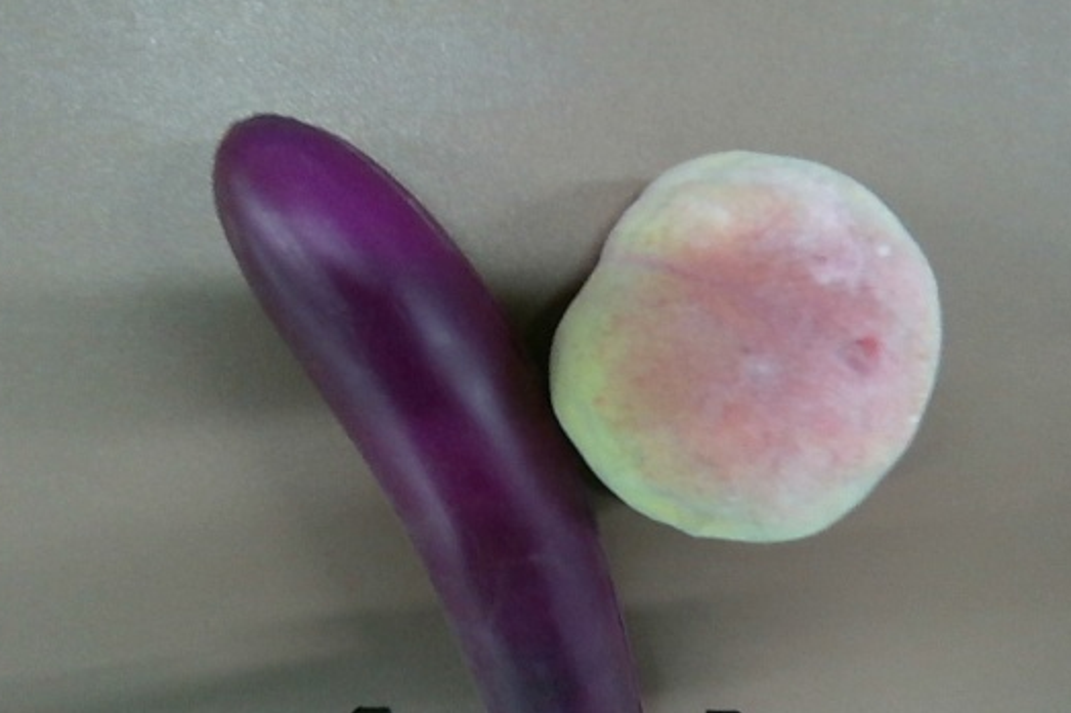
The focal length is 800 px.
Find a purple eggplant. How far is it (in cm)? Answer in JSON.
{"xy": [449, 439], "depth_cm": 14.7}
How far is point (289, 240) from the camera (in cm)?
13.2
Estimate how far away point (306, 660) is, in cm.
19.4
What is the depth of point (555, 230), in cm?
17.8
